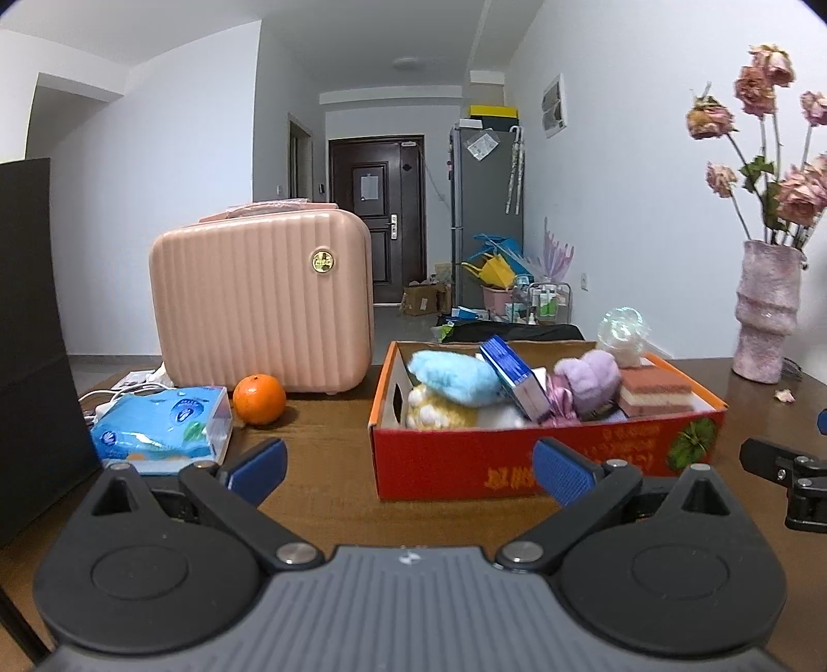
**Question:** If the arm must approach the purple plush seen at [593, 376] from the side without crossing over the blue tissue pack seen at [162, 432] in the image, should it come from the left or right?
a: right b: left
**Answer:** a: right

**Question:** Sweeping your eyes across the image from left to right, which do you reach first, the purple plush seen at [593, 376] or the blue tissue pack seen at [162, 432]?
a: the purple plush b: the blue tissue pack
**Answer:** b: the blue tissue pack

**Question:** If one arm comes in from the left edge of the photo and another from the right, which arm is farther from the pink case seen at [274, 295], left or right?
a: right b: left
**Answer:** a: right

